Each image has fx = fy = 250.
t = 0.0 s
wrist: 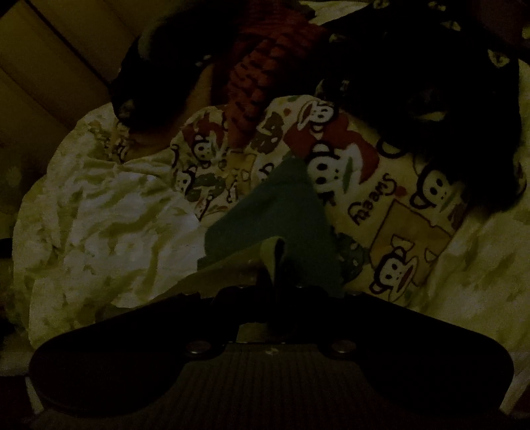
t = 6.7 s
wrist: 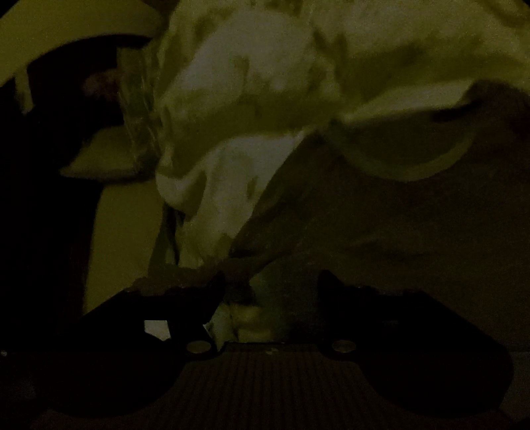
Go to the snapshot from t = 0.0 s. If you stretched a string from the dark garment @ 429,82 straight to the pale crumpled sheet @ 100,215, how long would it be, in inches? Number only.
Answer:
23.9
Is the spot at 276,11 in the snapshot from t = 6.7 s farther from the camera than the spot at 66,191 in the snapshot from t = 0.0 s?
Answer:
no
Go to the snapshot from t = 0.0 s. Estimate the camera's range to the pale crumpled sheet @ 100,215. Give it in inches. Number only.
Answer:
17.7
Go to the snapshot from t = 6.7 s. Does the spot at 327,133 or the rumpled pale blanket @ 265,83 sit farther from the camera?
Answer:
rumpled pale blanket @ 265,83
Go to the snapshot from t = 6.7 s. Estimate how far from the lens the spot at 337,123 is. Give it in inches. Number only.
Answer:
8.4
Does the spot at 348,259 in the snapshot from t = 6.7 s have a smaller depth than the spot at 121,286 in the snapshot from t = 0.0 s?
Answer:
yes
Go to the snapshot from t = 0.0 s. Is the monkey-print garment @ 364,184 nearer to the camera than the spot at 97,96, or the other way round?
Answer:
monkey-print garment @ 364,184
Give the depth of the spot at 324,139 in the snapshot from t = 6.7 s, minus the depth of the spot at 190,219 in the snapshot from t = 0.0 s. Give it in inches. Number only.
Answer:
-9.1
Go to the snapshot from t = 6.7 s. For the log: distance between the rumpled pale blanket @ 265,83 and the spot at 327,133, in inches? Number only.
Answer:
3.8
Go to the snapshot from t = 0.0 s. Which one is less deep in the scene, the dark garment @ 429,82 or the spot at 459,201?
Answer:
dark garment @ 429,82
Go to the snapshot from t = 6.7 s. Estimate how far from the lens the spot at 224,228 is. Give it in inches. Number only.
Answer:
10.1
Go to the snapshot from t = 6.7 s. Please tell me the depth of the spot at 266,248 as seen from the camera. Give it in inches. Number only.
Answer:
9.2
